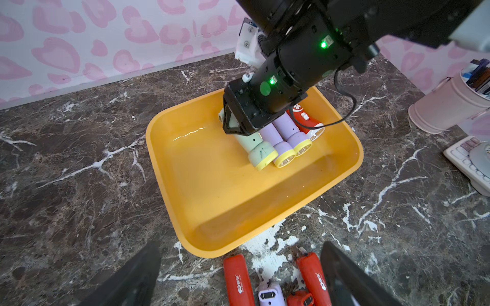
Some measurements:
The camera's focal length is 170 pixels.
The lilac flashlight near x=296, y=138 is located 28.1 cm from the end effector's fingertips.
I need to move sideways to line up with the red flashlight near x=308, y=121, and the move is 14.8 cm to the right.
The red flashlight near x=308, y=121 lies ahead of the gripper tips, along the gripper axis, by 29.2 cm.
